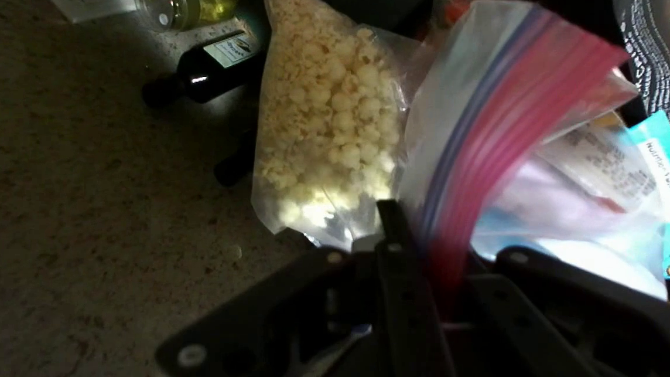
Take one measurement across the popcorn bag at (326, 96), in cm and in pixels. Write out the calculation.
Actual size ≈ 17.4 cm
Opposite edges: (302, 232), (342, 14)
Size in pixels = √((342 − 302)² + (232 − 14)²) = 222 px
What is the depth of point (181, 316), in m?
0.447
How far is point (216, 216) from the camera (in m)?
0.527
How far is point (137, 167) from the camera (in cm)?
49.4
